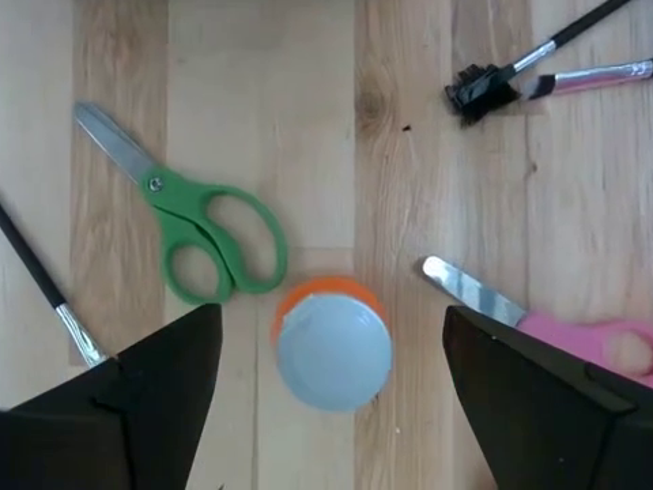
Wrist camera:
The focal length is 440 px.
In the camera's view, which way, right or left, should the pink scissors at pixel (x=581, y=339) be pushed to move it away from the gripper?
right
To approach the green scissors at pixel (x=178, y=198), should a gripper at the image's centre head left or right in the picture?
left
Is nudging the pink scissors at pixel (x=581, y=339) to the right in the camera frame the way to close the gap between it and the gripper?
no
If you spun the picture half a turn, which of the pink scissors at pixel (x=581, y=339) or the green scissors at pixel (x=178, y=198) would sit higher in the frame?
the pink scissors
